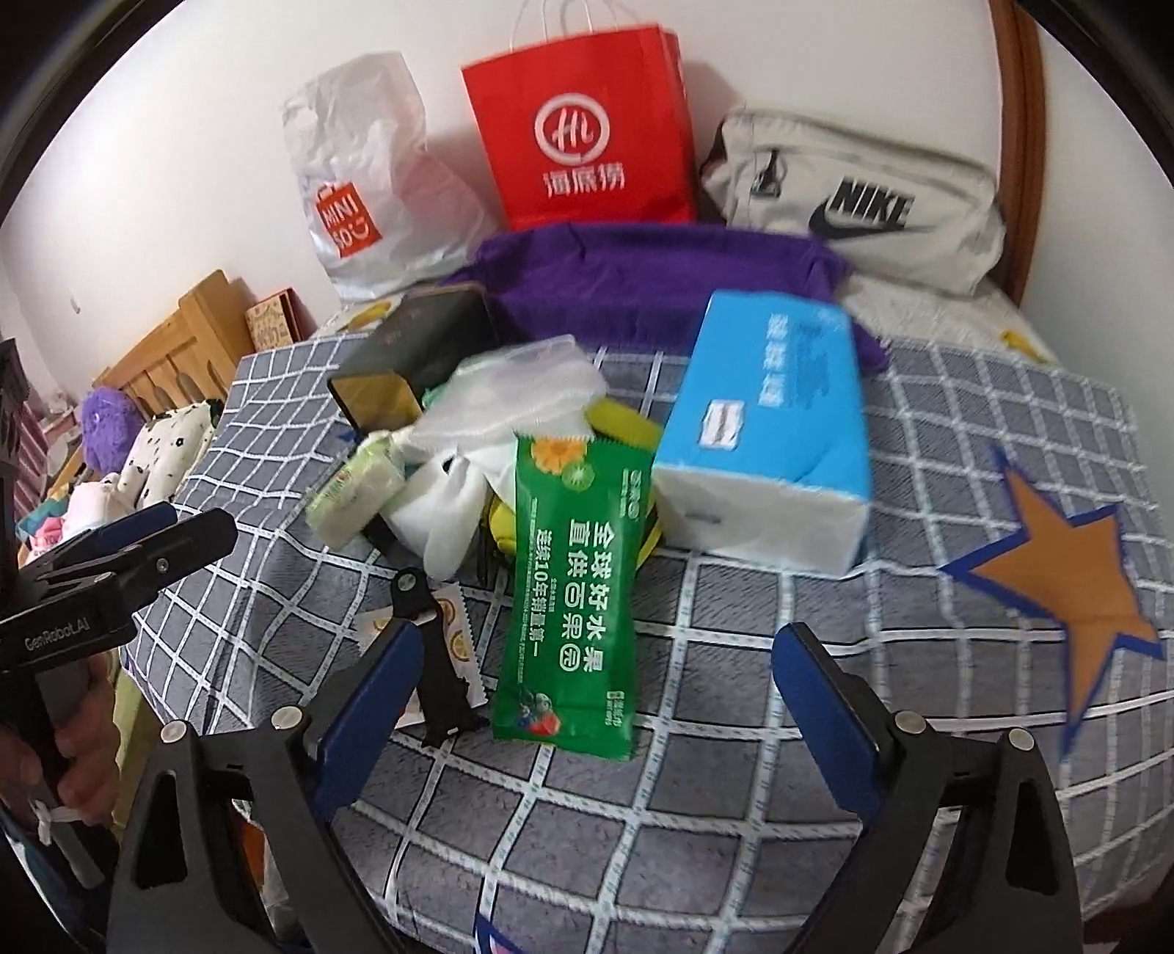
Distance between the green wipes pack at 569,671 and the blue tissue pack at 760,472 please 104 millimetres
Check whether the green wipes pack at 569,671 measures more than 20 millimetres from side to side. yes
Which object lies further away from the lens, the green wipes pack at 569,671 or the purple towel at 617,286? the purple towel
